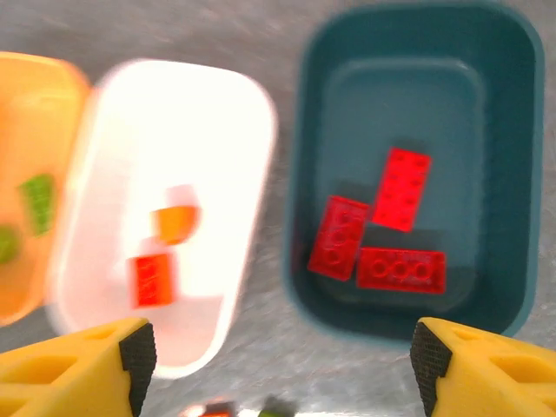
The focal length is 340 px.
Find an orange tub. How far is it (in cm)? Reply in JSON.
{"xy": [43, 113], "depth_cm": 38.1}
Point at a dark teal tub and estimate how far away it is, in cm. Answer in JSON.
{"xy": [408, 104], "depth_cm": 29.8}
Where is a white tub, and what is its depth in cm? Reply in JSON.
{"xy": [174, 122], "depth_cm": 34.5}
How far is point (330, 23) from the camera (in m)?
0.258
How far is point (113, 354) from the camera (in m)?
0.072
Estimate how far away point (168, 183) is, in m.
0.342
